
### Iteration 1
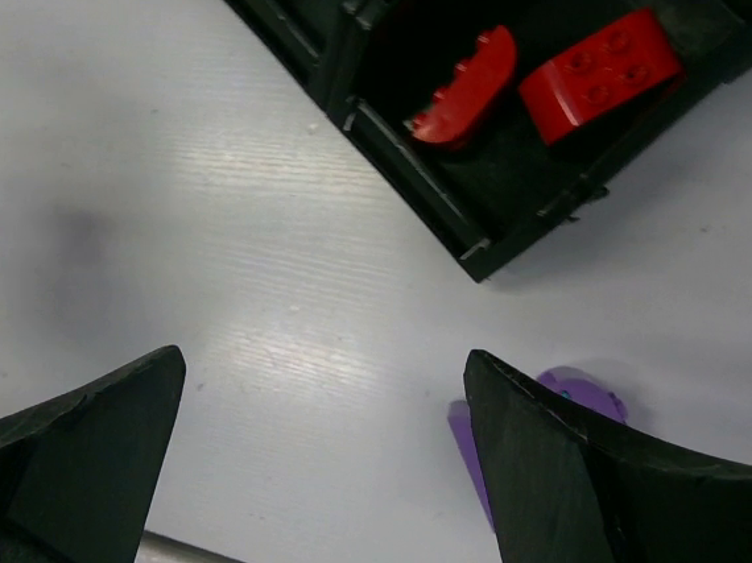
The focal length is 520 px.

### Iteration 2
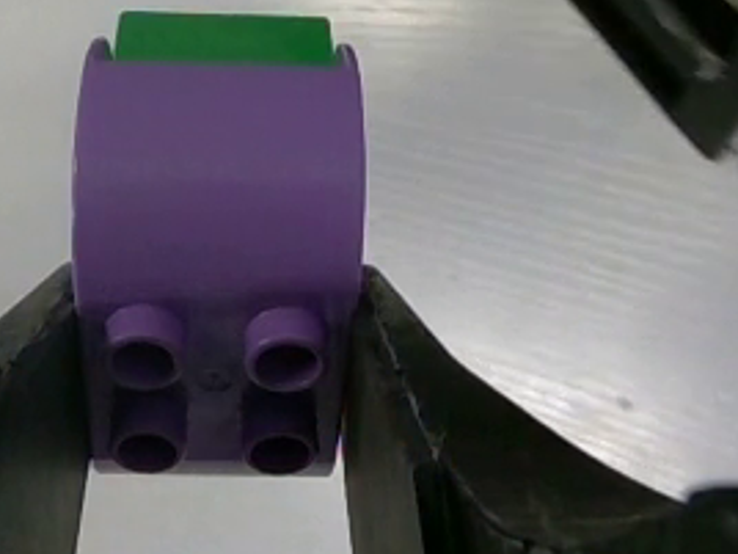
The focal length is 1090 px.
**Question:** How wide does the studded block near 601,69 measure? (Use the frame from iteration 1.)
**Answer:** about 3.3cm

